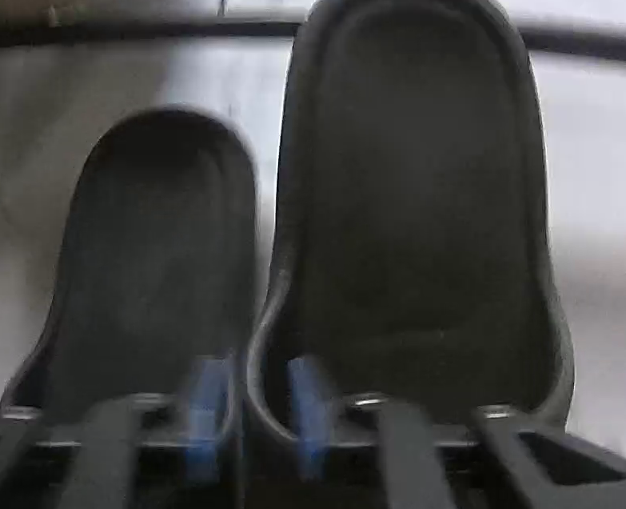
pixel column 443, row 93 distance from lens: 6.2 inches.
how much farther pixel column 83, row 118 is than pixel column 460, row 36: 5.3 inches.
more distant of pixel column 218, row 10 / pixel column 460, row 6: Pixel column 218, row 10.
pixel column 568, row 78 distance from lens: 9.9 inches.
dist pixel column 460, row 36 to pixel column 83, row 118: 8.3 inches.
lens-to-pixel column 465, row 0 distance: 6.1 inches.
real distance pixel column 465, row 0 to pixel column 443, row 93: 1.1 inches.
